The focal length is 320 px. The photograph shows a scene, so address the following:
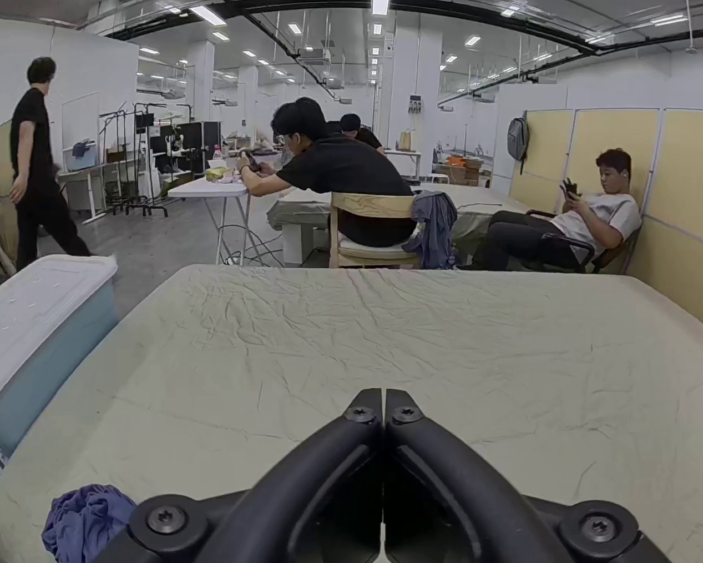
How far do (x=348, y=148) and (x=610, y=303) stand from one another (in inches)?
48.41

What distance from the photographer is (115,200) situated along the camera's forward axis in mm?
3939

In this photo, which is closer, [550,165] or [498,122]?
[550,165]

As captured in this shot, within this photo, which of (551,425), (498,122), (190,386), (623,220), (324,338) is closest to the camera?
(551,425)

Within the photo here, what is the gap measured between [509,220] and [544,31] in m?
6.11

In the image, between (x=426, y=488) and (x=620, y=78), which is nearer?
(x=426, y=488)

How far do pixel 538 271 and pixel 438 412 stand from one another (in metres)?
1.31

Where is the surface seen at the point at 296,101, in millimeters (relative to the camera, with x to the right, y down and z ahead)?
(-269, -799, 1260)

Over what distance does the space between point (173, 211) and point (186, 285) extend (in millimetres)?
3508

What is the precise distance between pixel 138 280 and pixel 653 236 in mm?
3397

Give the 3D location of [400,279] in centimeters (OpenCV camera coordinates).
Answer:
(16.8, -0.8, 106.8)

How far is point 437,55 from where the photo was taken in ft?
17.07

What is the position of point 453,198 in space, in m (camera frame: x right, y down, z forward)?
(0.810, -0.659, 2.363)

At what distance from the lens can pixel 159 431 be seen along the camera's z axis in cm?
48.5

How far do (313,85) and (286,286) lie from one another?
729.8cm

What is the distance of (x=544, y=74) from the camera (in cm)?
686.8

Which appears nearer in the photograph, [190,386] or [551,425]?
[551,425]

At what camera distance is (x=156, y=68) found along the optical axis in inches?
212.02

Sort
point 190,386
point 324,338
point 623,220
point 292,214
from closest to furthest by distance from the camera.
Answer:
1. point 190,386
2. point 324,338
3. point 623,220
4. point 292,214

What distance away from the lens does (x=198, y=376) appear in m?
0.62

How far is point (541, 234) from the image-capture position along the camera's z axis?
1.41 m

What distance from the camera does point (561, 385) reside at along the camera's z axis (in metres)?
0.58

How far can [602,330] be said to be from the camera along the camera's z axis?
746 millimetres
